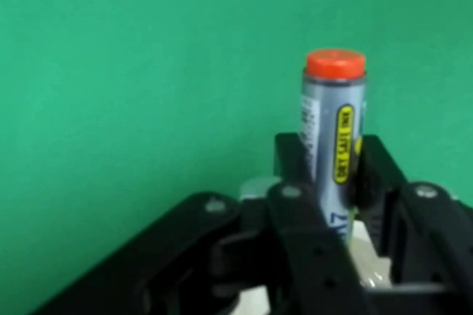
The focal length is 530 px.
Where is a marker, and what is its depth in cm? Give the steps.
Location: (334, 71)
Opposite edges: (301, 140), (360, 145)
Size in pixels = sqrt((360 - 301)^2 + (145 - 140)^2) = 59 px
Real size ≈ 1.7 cm
Distance from the camera = focal length * real size / size in pixels = 530 * 1.7 / 59 = 15.3 cm
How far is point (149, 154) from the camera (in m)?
0.309
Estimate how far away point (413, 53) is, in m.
0.315
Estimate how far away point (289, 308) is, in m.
0.090
